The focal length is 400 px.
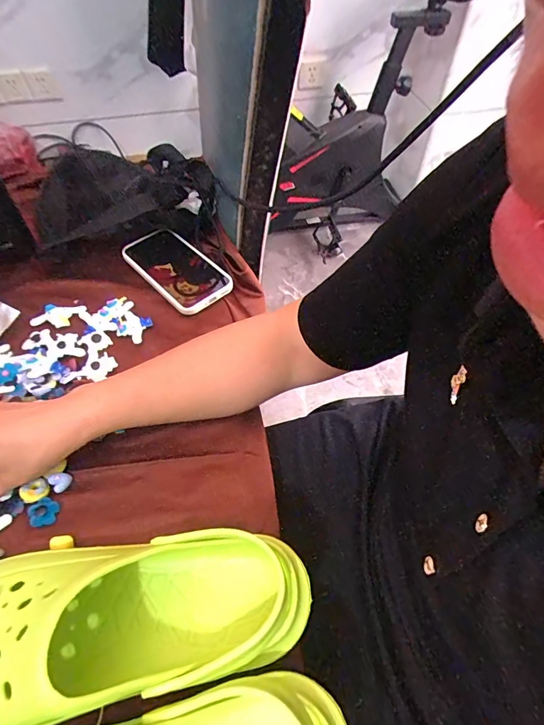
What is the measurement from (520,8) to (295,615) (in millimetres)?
1750

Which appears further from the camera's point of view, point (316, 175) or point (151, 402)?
point (316, 175)

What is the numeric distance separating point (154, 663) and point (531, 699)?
257 mm

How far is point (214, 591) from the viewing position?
318 mm

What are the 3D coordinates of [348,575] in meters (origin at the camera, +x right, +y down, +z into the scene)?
(0.070, 0.196, 0.370)

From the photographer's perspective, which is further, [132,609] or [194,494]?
[194,494]

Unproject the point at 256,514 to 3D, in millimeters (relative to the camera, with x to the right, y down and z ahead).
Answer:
(-15, 142, 376)

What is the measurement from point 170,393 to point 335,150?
4.089 feet

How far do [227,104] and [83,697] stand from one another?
2.385ft

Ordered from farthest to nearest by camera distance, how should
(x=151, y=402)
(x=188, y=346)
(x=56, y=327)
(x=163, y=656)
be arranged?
(x=56, y=327) → (x=188, y=346) → (x=151, y=402) → (x=163, y=656)

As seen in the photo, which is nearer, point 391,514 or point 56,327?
point 391,514

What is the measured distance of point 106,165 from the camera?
531mm

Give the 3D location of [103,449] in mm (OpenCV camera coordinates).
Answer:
(-167, 86, 398)

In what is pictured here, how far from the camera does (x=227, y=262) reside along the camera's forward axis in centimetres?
56.7

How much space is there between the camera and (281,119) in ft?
1.29

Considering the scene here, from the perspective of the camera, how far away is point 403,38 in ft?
3.93

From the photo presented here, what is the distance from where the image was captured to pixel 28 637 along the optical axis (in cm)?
24.3

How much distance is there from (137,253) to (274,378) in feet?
1.07

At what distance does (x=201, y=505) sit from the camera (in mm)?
375

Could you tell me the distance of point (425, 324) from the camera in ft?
1.19

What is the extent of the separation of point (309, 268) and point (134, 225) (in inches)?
38.52

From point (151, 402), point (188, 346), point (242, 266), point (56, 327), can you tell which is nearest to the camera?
point (151, 402)

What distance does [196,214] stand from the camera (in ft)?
1.84
